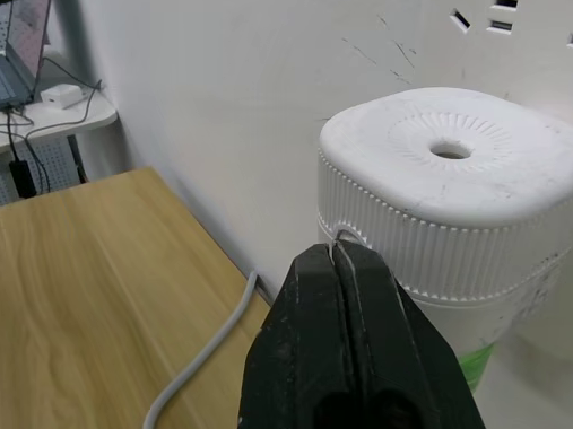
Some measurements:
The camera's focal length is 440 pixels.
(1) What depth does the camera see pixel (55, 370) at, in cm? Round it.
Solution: 36 cm, roughly.
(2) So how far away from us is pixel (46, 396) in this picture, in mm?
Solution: Roughly 343 mm.
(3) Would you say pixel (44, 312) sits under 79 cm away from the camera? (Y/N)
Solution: Y.
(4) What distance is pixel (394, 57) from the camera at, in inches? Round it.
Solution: Maybe 8 in.
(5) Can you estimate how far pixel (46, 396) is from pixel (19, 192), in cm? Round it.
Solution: Straight line: 62 cm.
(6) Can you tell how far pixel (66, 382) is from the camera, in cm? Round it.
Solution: Roughly 35 cm.
